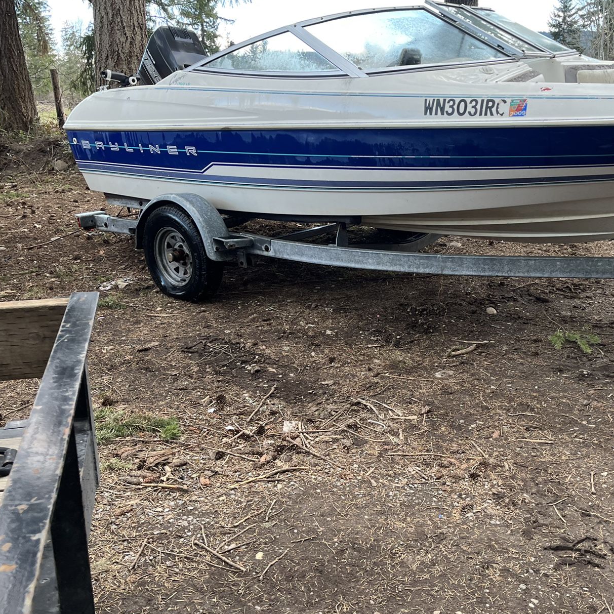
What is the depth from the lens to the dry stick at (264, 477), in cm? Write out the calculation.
Edge pixels: (227, 486), (307, 466)
Real size across the line of sight: about 36.6 cm
Apparent size = sqrt((307 - 227)^2 + (486 - 466)^2) = 82 px
Focal length: about 710 px
Distance from the camera = focal length * real size / apparent size = 710 * 36.6 / 82 = 316.9 cm
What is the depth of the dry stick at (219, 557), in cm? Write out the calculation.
Edge pixels: (192, 541), (245, 571)
Real size across the line of sight: about 22.4 cm
Apparent size = sqrt((245 - 192)^2 + (571 - 541)^2) = 61 px
Distance from the camera = focal length * real size / apparent size = 710 * 22.4 / 61 = 260.7 cm
